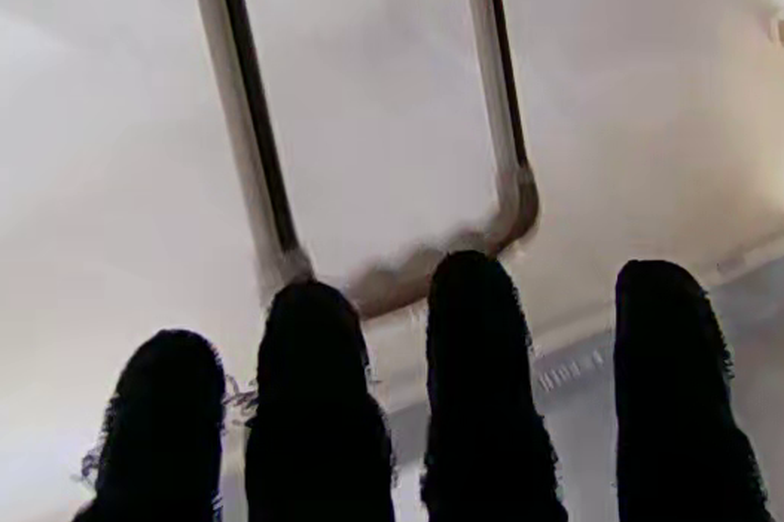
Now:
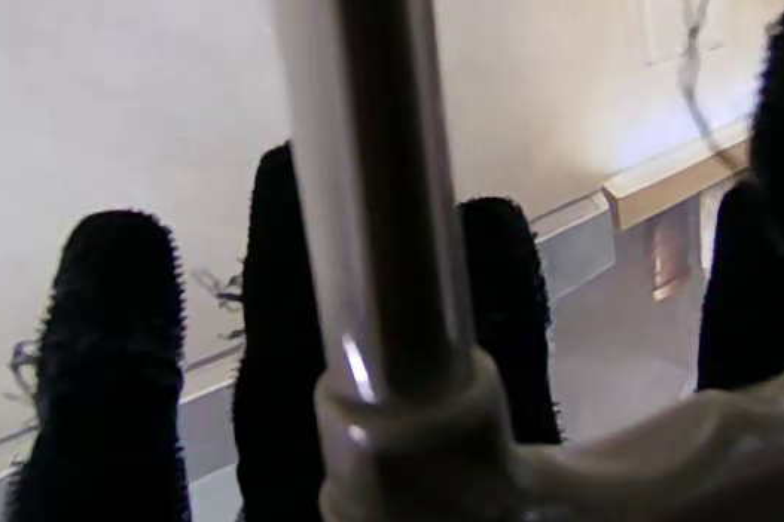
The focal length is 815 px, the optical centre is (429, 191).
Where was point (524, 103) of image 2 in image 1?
[728, 155]
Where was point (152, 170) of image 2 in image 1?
[474, 201]
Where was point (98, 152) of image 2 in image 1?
[442, 189]
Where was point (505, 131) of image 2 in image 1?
[710, 180]
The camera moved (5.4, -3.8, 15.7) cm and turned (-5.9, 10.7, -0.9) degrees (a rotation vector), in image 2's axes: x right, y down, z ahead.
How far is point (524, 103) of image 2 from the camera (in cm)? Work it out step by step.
In image 1: (728, 155)
Lens distortion: small
With the camera's turn undone = (728, 155) rotated by (5.9, -10.7, 0.9) degrees = (568, 77)
Shift in x = 568 - 524 = 44 px
Pixels from centre = 568 - 429 = 139 px
Depth = (focal length · move right - pixels from centre · move ahead) / shift = (815 · 5.4 - 139 · 15.7) / 44 = (4401 - 2182.3) / 44 = 2218.7 / 44 = 50.4 cm
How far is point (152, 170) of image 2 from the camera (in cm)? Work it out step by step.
In image 1: (474, 201)
Lens distortion: small
With the camera's turn undone = (474, 201) rotated by (5.9, -10.7, 0.9) degrees = (321, 116)
Shift in x = 321 - 152 = 169 px
Pixels from centre = 321 - 429 = -108 px
Depth = (focal length · move right - pixels from centre · move ahead) / shift = (815 · 5.4 - (-108) · 15.7) / 169 = (4401 - (-1695.6)) / 169 = 6096.6 / 169 = 36.1 cm
